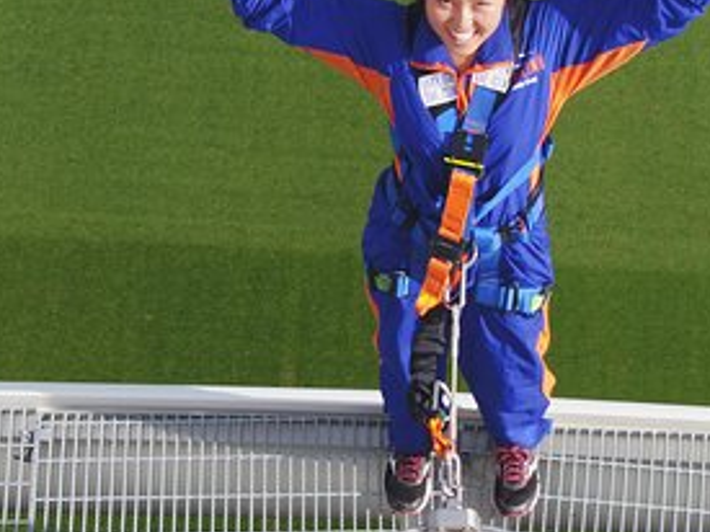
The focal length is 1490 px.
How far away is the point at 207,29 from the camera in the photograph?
5615mm

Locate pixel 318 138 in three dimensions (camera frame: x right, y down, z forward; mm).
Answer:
(-131, -465, 5433)

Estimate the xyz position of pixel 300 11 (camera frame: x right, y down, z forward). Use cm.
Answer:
(-12, -57, 334)

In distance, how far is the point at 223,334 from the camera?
17.0ft

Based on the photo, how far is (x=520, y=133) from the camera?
3.28 m

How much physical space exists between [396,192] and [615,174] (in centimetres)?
211

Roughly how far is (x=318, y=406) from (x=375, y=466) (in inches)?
8.1

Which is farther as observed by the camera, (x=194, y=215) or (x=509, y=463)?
(x=194, y=215)

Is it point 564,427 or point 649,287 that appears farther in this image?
point 649,287

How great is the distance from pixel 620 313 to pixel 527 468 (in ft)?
5.55

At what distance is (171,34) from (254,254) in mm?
950

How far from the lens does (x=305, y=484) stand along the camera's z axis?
3.73 meters

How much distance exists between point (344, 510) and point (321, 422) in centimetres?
23

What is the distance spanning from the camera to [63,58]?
18.3ft

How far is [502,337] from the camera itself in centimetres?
351

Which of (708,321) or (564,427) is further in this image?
(708,321)

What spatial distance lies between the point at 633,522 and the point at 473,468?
42 centimetres

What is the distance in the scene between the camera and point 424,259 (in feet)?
11.3

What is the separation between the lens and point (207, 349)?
16.9 feet

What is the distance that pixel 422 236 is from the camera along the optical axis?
11.2 ft

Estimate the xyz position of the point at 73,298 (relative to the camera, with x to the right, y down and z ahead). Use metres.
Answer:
(-0.98, 0.11, 5.22)
